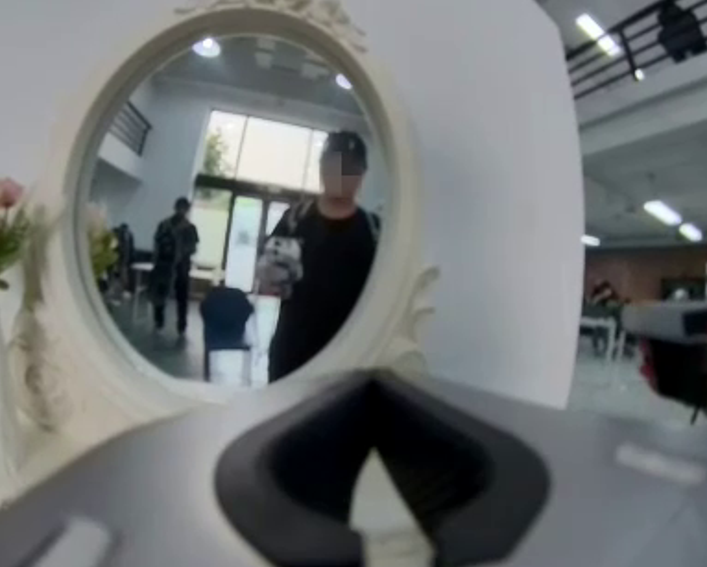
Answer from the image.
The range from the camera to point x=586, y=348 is 457.5cm.
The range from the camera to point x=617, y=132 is 161.4cm.
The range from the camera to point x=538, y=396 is 58.3cm.
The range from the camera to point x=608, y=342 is 392.1cm.
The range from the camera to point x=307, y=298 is 40.0cm.
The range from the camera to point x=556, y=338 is 58.5cm.
